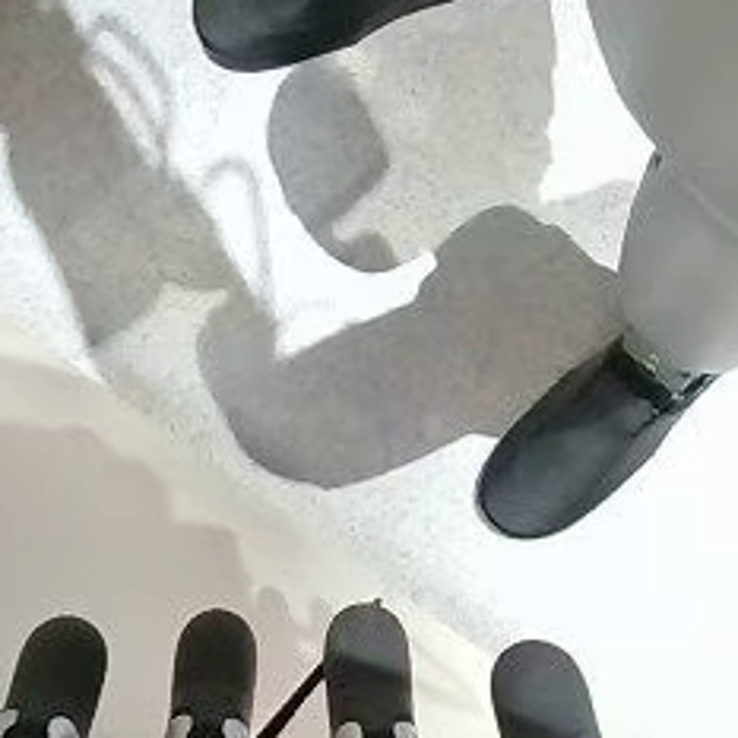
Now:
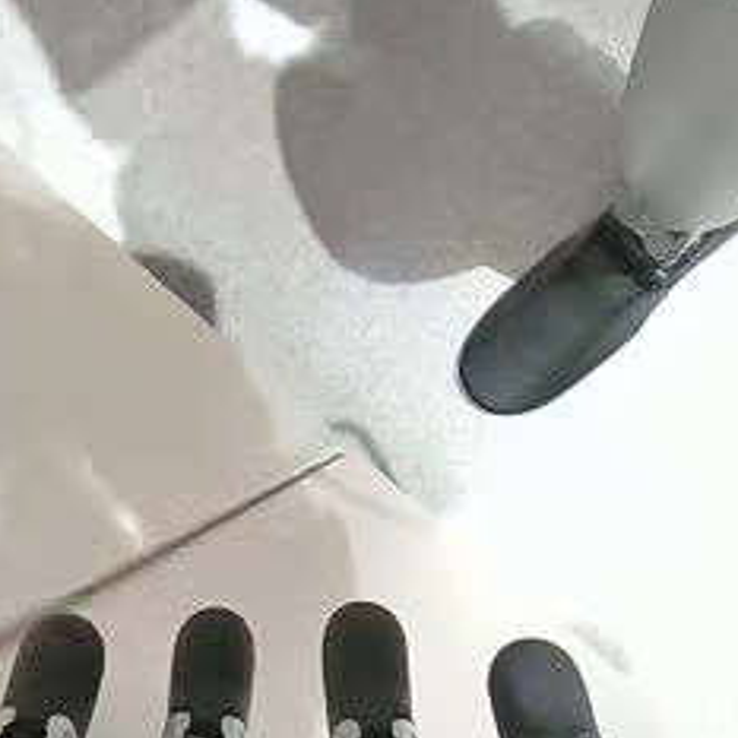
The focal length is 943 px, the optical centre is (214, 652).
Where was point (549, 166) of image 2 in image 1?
[548, 304]
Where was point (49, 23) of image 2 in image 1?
[51, 213]
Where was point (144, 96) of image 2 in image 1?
[146, 271]
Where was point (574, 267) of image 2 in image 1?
[589, 395]
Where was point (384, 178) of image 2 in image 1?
[387, 328]
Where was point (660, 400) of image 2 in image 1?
[688, 516]
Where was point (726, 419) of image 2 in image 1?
out of view
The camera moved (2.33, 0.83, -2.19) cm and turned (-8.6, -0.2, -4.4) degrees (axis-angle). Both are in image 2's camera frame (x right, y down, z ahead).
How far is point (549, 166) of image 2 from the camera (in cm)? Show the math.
Match in image 1: (548, 304)
Lens distortion: small
With the camera's turn undone = (548, 304) rotated by (8.6, 0.2, 4.4) degrees = (608, 162)
Shift in x = 608 - 549 = 59 px
Pixels from centre = 608 - 214 = 394 px
Depth = (focal length * move right - pixels from centre * move ahead) / shift = (943 * 2.33 - 394 * (-2.19)) / 59 = (2197.19 - (-862.86)) / 59 = 3060.05 / 59 = 51.9 cm
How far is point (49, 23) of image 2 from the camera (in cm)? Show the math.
Match in image 1: (51, 213)
Lens distortion: small
With the camera's turn undone = (51, 213) rotated by (8.6, 0.2, 4.4) degrees = (83, 14)
Shift in x = 83 - 49 = 34 px
Pixels from centre = 83 - 214 = -131 px
Depth = (focal length * move right - pixels from centre * move ahead) / shift = (943 * 2.33 - (-131) * (-2.19)) / 34 = (2197.19 - 286.89) / 34 = 1910.3 / 34 = 56.2 cm
